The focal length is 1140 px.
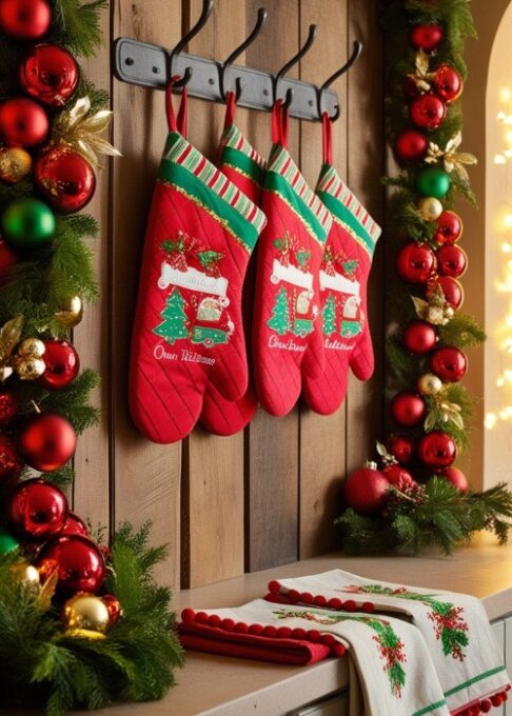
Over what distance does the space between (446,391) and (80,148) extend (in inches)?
45.9

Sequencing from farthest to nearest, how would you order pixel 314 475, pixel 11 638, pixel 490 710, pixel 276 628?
pixel 314 475 → pixel 490 710 → pixel 276 628 → pixel 11 638

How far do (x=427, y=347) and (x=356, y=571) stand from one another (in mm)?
558

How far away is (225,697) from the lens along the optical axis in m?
1.31

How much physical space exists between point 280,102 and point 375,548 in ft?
2.81

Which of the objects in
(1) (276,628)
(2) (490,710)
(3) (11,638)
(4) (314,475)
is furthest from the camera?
(4) (314,475)

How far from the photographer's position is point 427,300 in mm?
2395

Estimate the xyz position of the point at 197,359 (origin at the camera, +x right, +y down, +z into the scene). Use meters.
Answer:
(-0.09, 0.00, 1.85)

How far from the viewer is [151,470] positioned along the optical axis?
1833mm

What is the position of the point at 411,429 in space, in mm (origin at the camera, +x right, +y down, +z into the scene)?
(328, 150, 2414)

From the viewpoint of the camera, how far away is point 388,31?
239 centimetres

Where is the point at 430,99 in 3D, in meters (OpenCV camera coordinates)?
(0.36, -0.53, 2.34)

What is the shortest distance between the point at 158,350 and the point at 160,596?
48 centimetres

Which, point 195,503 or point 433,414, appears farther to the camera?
point 433,414

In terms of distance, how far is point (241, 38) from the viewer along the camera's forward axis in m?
2.01

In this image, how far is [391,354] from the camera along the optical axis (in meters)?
2.39

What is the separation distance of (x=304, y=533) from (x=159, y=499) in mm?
435

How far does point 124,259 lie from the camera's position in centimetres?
180

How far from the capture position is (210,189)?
6.04ft

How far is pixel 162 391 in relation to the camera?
180cm

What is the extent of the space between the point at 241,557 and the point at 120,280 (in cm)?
56

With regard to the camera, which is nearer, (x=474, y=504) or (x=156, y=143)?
(x=156, y=143)
